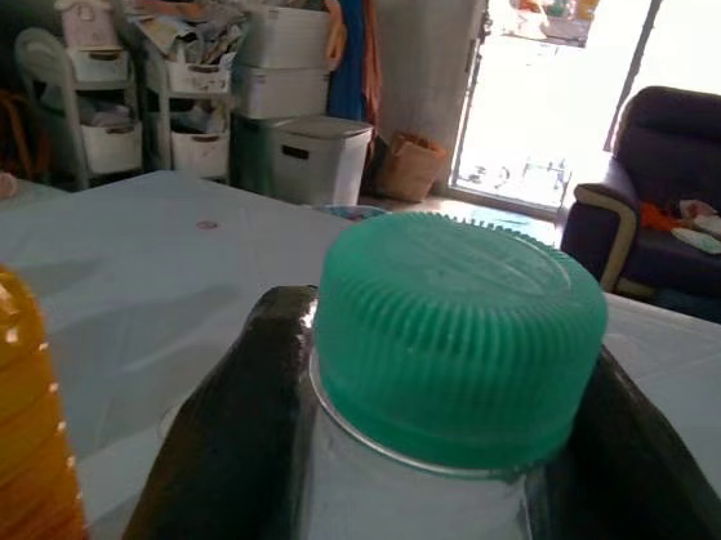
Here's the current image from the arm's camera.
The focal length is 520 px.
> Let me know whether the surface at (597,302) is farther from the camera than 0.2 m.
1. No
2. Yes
1.
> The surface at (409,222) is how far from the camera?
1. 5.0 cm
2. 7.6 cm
2.
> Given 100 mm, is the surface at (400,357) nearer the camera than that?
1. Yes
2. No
1.
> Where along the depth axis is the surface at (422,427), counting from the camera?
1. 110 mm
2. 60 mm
2.
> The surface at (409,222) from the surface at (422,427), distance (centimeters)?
3.0 cm
